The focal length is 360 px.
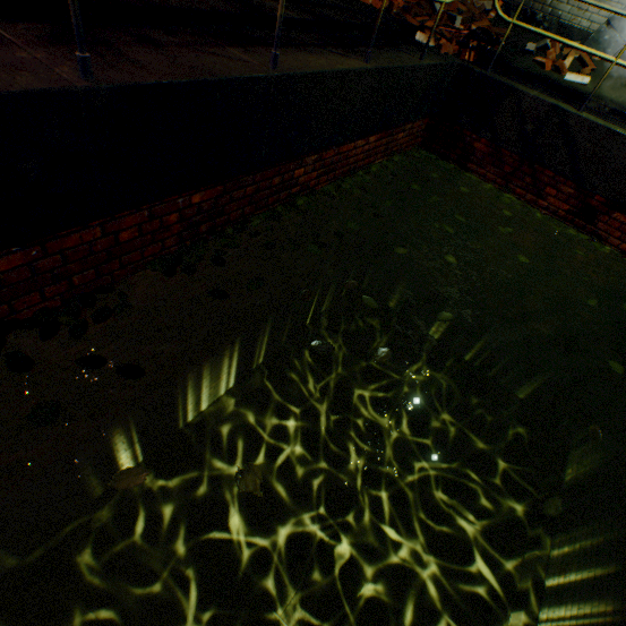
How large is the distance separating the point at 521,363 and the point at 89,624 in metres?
6.78

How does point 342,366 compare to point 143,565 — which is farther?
point 342,366

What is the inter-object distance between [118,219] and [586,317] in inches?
240

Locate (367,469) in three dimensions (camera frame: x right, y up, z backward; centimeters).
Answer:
(90, -252, -601)

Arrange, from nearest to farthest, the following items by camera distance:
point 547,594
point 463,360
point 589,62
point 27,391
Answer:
point 27,391, point 547,594, point 589,62, point 463,360

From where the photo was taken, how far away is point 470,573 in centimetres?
500

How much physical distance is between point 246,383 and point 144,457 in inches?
63.2

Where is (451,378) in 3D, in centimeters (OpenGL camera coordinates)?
(266, -124, -694)

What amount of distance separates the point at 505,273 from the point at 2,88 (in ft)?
19.8

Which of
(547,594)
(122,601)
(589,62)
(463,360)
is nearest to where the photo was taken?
(122,601)

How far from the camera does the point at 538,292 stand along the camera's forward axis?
216 inches

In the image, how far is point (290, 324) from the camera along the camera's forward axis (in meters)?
5.91

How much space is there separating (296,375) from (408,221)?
3318 millimetres

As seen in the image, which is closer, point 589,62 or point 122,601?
point 122,601

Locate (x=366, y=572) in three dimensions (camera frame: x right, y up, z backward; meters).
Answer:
(0.73, -3.46, -5.04)

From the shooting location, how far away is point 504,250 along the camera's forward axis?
5495 mm

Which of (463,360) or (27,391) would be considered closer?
(27,391)

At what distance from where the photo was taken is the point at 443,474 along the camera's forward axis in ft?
20.0

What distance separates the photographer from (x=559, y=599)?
170 inches

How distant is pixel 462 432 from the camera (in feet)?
21.4

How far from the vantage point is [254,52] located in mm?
2566

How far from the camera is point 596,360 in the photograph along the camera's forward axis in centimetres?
548

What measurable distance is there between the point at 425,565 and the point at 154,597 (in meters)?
3.40
